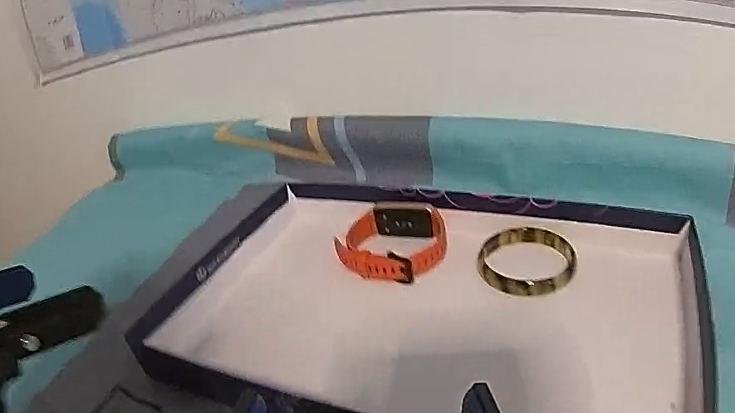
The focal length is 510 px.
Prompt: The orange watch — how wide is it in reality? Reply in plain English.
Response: Around 71 mm, I'd say.

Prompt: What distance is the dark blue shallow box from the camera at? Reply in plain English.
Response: Roughly 293 mm.

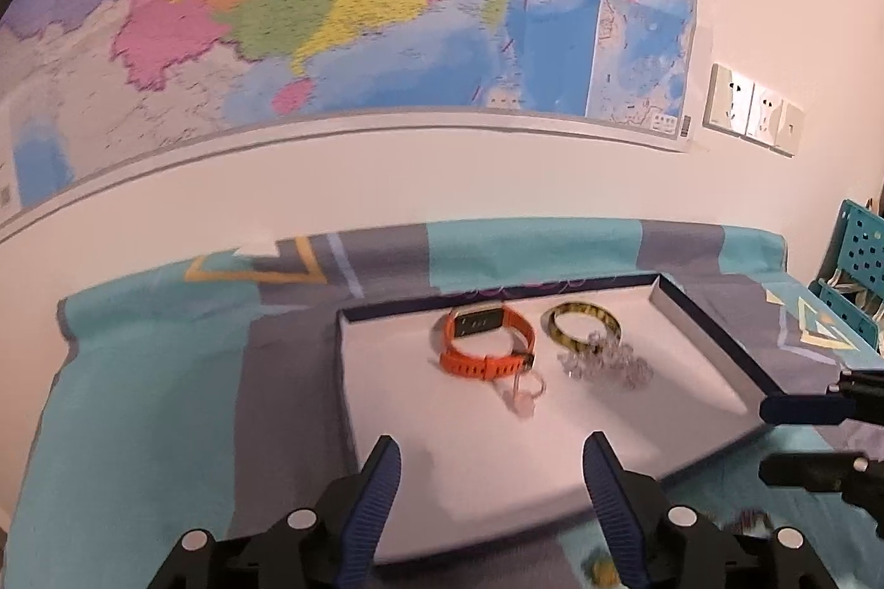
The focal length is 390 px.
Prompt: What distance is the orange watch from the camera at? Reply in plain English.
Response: Roughly 284 mm.

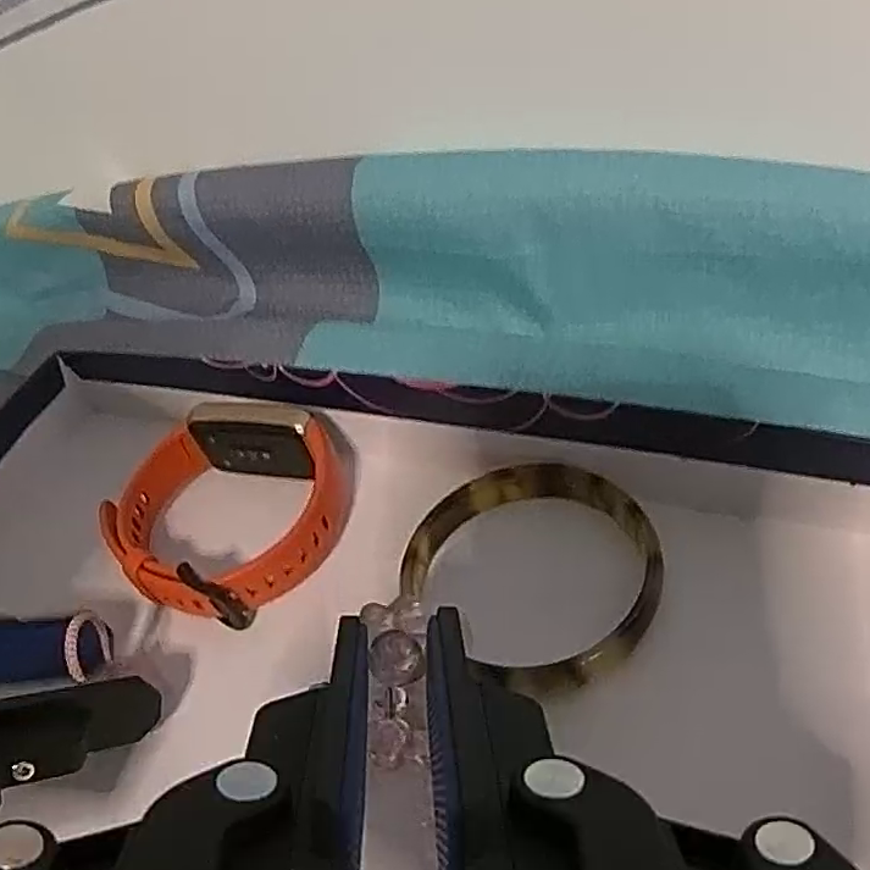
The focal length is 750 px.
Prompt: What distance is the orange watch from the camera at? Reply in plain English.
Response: Roughly 210 mm.

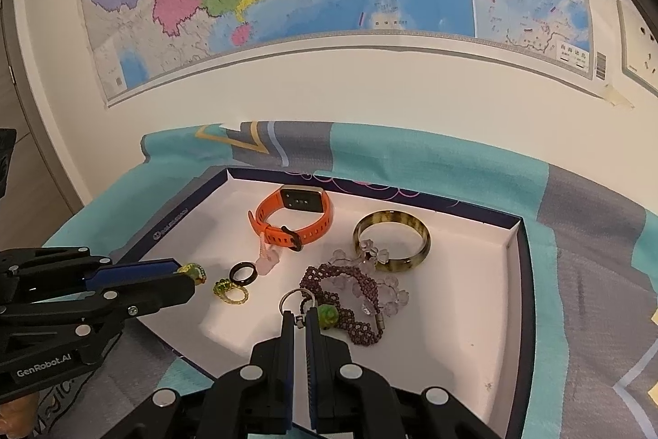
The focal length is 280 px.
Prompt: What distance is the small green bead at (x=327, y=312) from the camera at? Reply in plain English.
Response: Roughly 164 mm.

